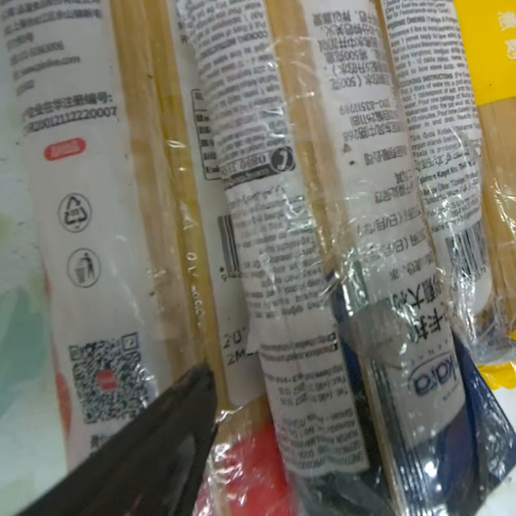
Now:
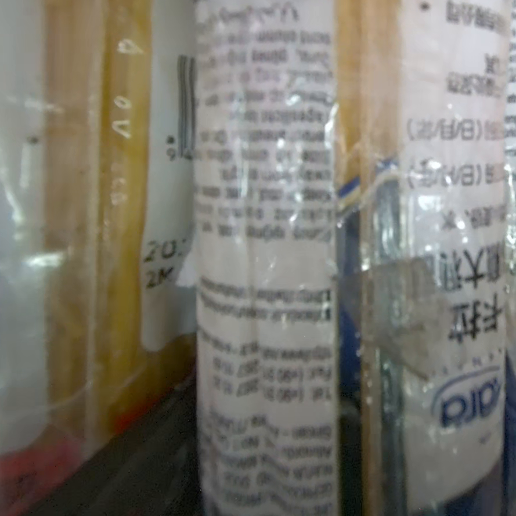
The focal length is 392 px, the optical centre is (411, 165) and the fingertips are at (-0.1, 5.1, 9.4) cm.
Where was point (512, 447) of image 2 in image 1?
[473, 399]
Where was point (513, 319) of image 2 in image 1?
[461, 319]
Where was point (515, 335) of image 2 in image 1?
[465, 329]
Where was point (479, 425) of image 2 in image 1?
[440, 389]
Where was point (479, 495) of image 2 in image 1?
[450, 431]
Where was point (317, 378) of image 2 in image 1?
[338, 383]
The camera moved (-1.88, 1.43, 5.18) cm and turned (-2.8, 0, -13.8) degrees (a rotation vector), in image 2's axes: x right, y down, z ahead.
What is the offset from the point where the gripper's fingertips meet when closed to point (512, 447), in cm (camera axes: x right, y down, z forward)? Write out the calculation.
In image 1: (473, 399)
Lens distortion: small
Without the rotation = (473, 399) rotated by (2.8, 0, 13.8) degrees = (418, 382)
Shift in x = 418 - 512 = -94 px
Pixels from centre = 418 - 411 = 7 px
Depth = (focal length * move right - pixels from centre * move ahead) / shift = (392 * (-1.88) - 7 * 5.18) / (-94) = (-736.96 - 36.26) / (-94) = -773.22 / (-94) = 8.2 cm
Right of the camera ≈ 2.1 cm
Down from the camera ≈ 5.5 cm
Offset = (right, down, depth) - fingertips = (2.1, 5.5, 8.2) - (-0.1, 5.1, 9.4) = (2.2, 0.4, -1.2) cm
Would closing now pinch that exact spot? maybe
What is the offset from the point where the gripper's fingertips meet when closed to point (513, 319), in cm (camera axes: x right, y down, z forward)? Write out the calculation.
In image 1: (461, 319)
Lens distortion: small
Without the rotation = (461, 319) rotated by (2.8, 0, 13.8) degrees = (425, 305)
Shift in x = 425 - 513 = -88 px
Pixels from centre = 425 - 411 = 14 px
Depth = (focal length * move right - pixels from centre * move ahead) / shift = (392 * (-1.88) - 14 * 5.18) / (-88) = (-736.96 - 72.52) / (-88) = -809.48 / (-88) = 9.2 cm
Right of the camera ≈ 2.4 cm
Down from the camera ≈ 3.4 cm
Offset = (right, down, depth) - fingertips = (2.4, 3.4, 9.2) - (-0.1, 5.1, 9.4) = (2.5, -1.7, -0.2) cm
Would closing now pinch that exact spot? maybe
